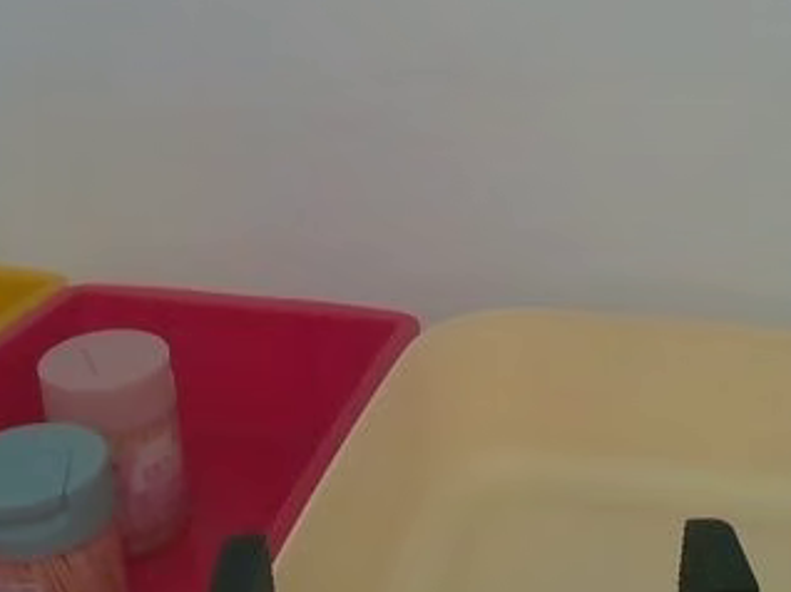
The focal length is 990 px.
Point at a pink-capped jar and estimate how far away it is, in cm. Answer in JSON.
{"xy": [108, 384], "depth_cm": 36.4}
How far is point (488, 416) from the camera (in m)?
0.447
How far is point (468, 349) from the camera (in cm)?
43.2
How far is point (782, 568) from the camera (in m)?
0.397
